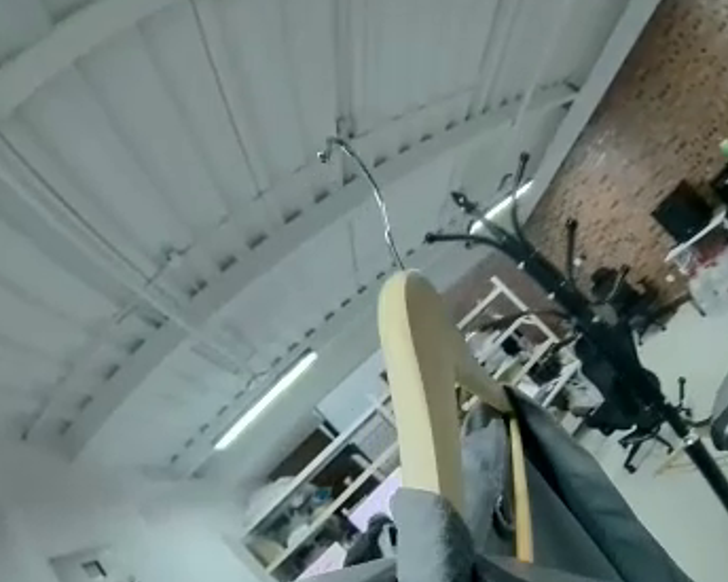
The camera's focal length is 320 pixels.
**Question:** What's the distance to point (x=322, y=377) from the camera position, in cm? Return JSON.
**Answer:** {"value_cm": 351.3}

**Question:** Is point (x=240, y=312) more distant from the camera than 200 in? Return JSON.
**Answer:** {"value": false}

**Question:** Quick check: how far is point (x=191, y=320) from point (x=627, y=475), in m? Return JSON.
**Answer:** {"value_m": 3.101}

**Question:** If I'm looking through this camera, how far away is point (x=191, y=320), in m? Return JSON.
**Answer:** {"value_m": 1.811}

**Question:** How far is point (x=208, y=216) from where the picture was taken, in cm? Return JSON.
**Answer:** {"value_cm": 162.7}

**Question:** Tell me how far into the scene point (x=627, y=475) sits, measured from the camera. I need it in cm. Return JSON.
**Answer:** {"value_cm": 154.5}

